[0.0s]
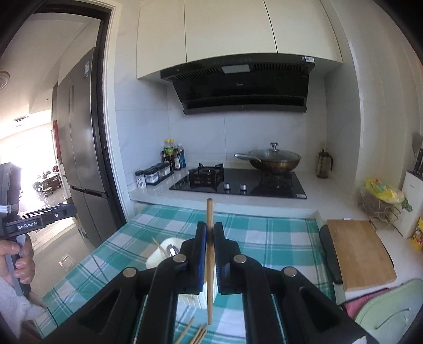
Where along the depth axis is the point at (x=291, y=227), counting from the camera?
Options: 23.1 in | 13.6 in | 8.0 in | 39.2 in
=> 23.1 in
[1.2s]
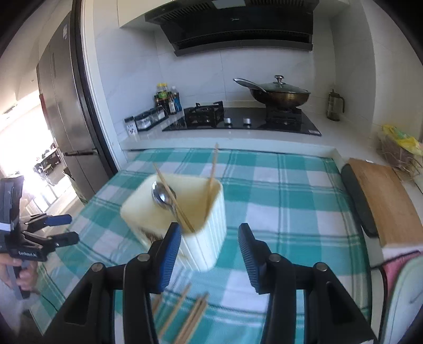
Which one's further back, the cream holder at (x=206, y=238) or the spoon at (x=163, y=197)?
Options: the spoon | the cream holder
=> the spoon
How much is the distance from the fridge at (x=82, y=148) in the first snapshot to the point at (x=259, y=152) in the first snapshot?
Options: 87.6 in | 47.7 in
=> 47.7 in
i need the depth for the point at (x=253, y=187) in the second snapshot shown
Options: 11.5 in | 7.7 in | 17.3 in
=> 17.3 in
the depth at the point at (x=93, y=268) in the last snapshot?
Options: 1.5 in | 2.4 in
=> 2.4 in
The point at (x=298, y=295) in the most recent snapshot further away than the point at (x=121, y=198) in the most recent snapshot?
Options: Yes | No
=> No
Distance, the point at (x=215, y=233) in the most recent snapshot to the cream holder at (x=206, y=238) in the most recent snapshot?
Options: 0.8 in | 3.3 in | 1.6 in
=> 1.6 in
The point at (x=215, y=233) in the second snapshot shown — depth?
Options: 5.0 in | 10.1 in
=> 10.1 in
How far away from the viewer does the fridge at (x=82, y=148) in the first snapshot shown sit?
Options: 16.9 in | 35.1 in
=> 35.1 in
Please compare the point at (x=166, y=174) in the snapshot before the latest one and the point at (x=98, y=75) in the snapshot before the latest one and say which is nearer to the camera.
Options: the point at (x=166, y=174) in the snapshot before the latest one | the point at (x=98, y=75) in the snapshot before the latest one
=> the point at (x=98, y=75) in the snapshot before the latest one
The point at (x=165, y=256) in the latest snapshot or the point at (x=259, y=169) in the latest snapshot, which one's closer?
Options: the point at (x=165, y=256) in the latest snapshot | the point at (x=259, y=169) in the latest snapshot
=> the point at (x=165, y=256) in the latest snapshot
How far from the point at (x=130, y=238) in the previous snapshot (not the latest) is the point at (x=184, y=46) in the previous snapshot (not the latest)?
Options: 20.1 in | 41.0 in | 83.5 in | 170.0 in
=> 41.0 in
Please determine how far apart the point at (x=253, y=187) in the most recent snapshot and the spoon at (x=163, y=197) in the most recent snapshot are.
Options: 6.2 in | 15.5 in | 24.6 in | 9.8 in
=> 9.8 in
